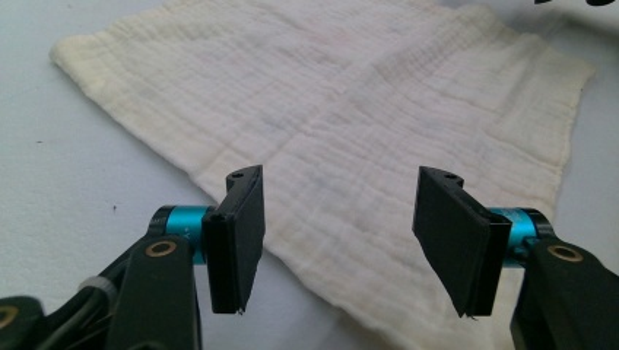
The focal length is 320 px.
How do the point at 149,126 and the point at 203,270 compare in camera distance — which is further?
the point at 149,126

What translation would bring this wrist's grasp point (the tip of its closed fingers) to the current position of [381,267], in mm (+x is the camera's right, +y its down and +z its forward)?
(22, 33, 24)

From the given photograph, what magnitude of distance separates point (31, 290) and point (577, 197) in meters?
0.262

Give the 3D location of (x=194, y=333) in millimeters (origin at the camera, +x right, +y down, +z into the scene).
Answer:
(-18, 24, 48)

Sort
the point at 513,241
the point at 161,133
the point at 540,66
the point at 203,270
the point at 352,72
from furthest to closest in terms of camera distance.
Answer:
the point at 540,66
the point at 352,72
the point at 161,133
the point at 203,270
the point at 513,241

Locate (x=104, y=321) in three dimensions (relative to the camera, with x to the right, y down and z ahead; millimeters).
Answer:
(-40, 29, 61)

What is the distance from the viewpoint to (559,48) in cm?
28.1

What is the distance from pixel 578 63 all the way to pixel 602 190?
0.482 ft

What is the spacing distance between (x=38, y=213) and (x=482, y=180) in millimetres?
215

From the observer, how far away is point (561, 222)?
16.5 cm

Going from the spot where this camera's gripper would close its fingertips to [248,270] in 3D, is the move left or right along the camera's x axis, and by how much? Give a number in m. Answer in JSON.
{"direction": "left", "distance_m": 0.025}

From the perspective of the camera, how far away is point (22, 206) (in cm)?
13.4

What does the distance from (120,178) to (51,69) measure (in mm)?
101

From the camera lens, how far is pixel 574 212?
0.170m

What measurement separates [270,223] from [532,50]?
0.280 meters

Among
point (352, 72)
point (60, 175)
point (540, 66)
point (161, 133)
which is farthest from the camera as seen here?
point (540, 66)

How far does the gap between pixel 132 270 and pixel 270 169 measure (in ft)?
0.341

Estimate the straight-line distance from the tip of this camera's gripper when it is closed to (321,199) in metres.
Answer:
0.042

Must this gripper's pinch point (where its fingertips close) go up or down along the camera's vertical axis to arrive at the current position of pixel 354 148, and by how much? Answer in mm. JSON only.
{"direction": "up", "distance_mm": 23}

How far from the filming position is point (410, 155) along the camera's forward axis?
18.0 cm

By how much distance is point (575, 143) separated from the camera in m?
0.205

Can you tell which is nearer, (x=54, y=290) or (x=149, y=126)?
(x=54, y=290)

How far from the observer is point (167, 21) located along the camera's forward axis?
0.233m

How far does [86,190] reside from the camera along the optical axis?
14.3 centimetres

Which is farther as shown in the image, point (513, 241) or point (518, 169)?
point (518, 169)

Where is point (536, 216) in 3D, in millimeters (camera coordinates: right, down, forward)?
(56, 10, 78)

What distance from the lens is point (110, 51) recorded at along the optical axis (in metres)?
0.204
